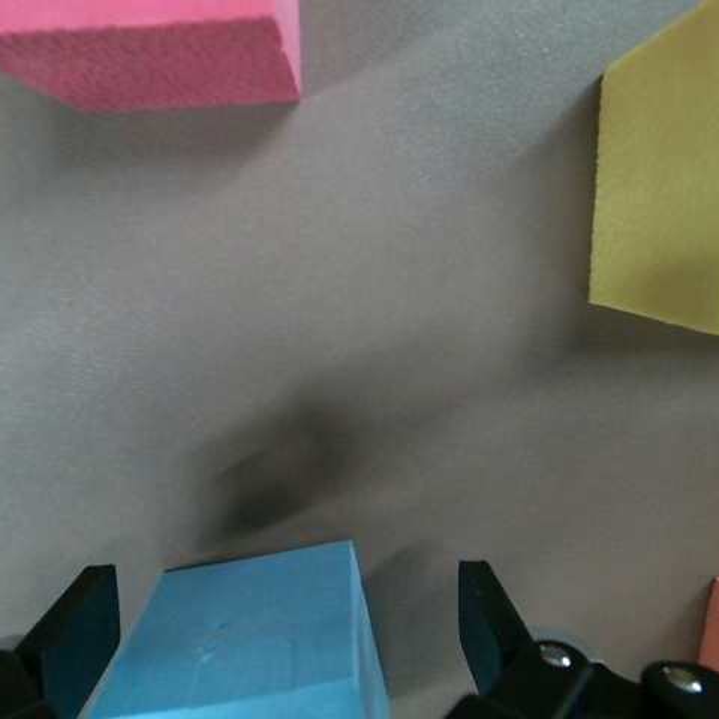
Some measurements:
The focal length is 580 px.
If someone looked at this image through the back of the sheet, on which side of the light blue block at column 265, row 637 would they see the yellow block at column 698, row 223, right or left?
left

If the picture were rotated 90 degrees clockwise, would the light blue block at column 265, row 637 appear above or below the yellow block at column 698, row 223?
above

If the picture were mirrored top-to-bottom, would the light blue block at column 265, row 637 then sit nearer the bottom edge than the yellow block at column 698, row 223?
no

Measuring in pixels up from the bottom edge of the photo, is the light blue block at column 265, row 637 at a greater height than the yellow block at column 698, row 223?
no

